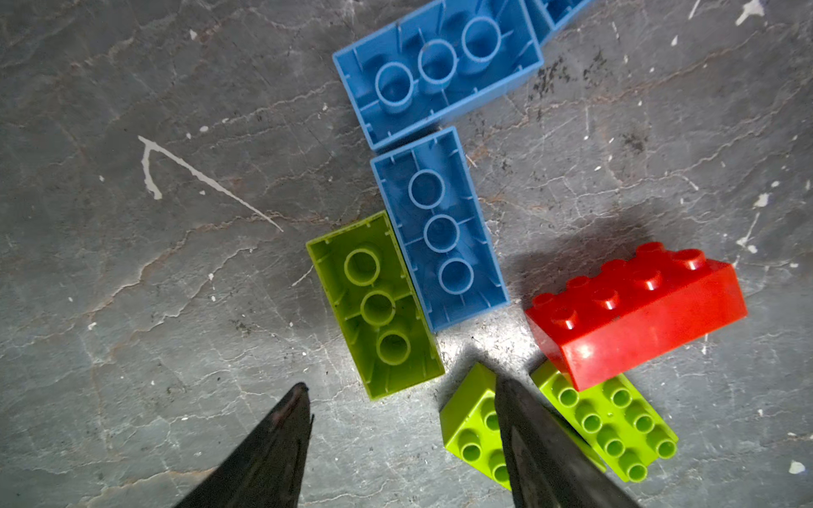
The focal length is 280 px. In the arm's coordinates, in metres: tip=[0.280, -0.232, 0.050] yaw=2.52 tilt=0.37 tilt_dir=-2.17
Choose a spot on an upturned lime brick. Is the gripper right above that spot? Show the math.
Upturned lime brick: at (374, 303)
Where the gripper would land: (403, 374)
Gap right in the image ≈ -0.012 m
Gap up in the image ≈ 0.026 m
Image right, in the arm's axes = (cos(yaw), sin(yaw)) = (cos(2.52), sin(2.52)) = (-0.813, 0.582)
Image up, in the arm's axes = (-sin(yaw), cos(yaw)) = (-0.582, -0.813)
Move = gap right * image right + gap up * image up = -0.012 * (-0.813, 0.582) + 0.026 * (-0.582, -0.813) = (-0.005, -0.028) m
Goal = tip + move = (0.280, -0.232) + (-0.005, -0.028) = (0.275, -0.260) m
Distance to move = sqrt((-0.005)^2 + (-0.028)^2) = 0.028 m
Lined up (within 0.02 m)? 0.028 >= 0.02, so no
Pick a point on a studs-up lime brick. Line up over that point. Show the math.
Studs-up lime brick: at (470, 433)
Where the gripper would land: (403, 374)
Gap right in the image ≈ 0.028 m
Gap up in the image ≈ -0.027 m
Image right, in the arm's axes = (cos(yaw), sin(yaw)) = (cos(2.52), sin(2.52)) = (-0.813, 0.582)
Image up, in the arm's axes = (-sin(yaw), cos(yaw)) = (-0.582, -0.813)
Move = gap right * image right + gap up * image up = 0.028 * (-0.813, 0.582) + (-0.027) * (-0.582, -0.813) = (-0.007, 0.038) m
Goal = tip + move = (0.280, -0.232) + (-0.007, 0.038) = (0.273, -0.194) m
Distance to move = sqrt((-0.007)^2 + 0.038^2) = 0.039 m
Lined up already (within 0.02 m)? 0.039 >= 0.02, so no
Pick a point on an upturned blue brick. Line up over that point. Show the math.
Upturned blue brick: at (439, 229)
Where the gripper would land: (403, 374)
Gap right in the image ≈ 0.014 m
Gap up in the image ≈ 0.053 m
Image right, in the arm's axes = (cos(yaw), sin(yaw)) = (cos(2.52), sin(2.52)) = (-0.813, 0.582)
Image up, in the arm's axes = (-sin(yaw), cos(yaw)) = (-0.582, -0.813)
Move = gap right * image right + gap up * image up = 0.014 * (-0.813, 0.582) + 0.053 * (-0.582, -0.813) = (-0.042, -0.035) m
Goal = tip + move = (0.280, -0.232) + (-0.042, -0.035) = (0.238, -0.267) m
Distance to move = sqrt((-0.042)^2 + (-0.035)^2) = 0.055 m
Lined up already (within 0.02 m)? 0.055 >= 0.02, so no
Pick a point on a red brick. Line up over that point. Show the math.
Red brick: at (633, 308)
Where the gripper would land: (403, 374)
Gap right in the image ≈ 0.080 m
Gap up in the image ≈ 0.028 m
Image right, in the arm's axes = (cos(yaw), sin(yaw)) = (cos(2.52), sin(2.52)) = (-0.813, 0.582)
Image up, in the arm's axes = (-sin(yaw), cos(yaw)) = (-0.582, -0.813)
Move = gap right * image right + gap up * image up = 0.080 * (-0.813, 0.582) + 0.028 * (-0.582, -0.813) = (-0.081, 0.024) m
Goal = tip + move = (0.280, -0.232) + (-0.081, 0.024) = (0.199, -0.208) m
Distance to move = sqrt((-0.081)^2 + 0.024^2) = 0.084 m
Lined up already (within 0.02 m)? 0.084 >= 0.02, so no
